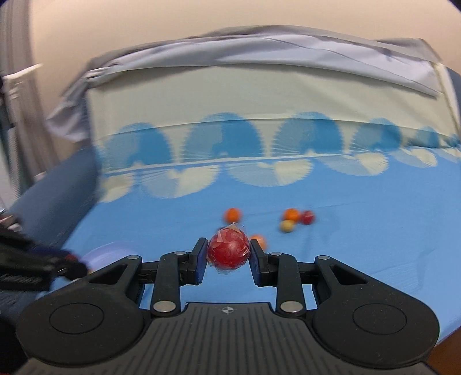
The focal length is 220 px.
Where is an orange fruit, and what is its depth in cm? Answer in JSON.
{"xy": [232, 215], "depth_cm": 48.0}
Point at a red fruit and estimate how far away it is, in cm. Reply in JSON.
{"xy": [228, 251], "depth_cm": 12.4}
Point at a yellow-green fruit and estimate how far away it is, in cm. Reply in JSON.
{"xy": [287, 226], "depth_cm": 43.1}
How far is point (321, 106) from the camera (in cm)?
63.9
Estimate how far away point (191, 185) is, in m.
0.649
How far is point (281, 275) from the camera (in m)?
0.078
